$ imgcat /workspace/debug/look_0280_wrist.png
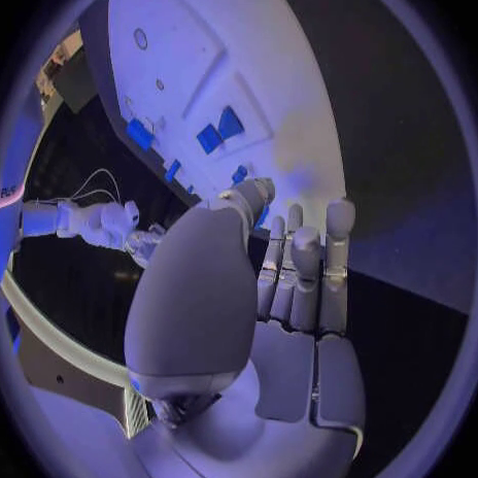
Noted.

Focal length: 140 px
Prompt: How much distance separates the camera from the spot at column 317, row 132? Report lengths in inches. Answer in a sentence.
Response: It's about 3.3 inches away.

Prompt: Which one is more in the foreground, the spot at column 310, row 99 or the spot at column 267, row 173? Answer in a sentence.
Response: The spot at column 310, row 99 is the nearer one.

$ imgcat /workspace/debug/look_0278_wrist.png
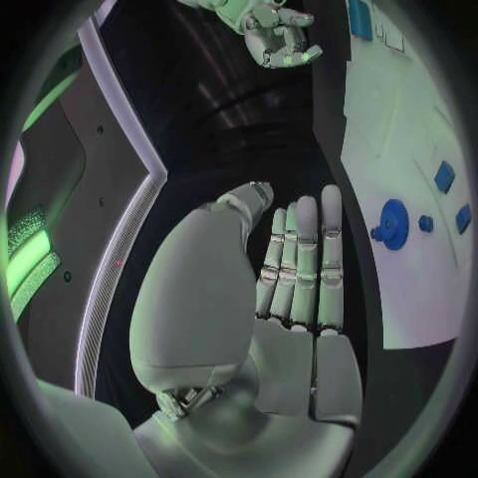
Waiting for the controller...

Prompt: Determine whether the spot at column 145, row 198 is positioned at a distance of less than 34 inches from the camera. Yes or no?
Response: No.

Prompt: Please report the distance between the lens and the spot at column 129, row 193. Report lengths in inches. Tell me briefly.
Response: Around 46.2 inches.

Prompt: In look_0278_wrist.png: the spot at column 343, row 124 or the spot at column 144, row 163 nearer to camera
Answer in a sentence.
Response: It looks like the spot at column 343, row 124 is nearer.

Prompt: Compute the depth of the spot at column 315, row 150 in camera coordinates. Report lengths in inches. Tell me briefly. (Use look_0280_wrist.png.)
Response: 3.8 inches.

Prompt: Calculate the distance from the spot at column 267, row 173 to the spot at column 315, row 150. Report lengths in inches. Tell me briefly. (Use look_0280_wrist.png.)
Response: About 2.7 inches, straight-line.

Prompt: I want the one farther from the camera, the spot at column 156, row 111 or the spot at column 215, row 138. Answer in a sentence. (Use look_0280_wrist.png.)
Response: My answer is the spot at column 156, row 111.

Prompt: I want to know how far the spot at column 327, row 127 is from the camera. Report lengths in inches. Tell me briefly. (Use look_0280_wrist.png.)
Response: Approximately 3.0 inches.

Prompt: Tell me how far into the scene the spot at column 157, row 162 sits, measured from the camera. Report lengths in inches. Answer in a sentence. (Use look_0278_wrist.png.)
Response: The depth is 55.7 inches.

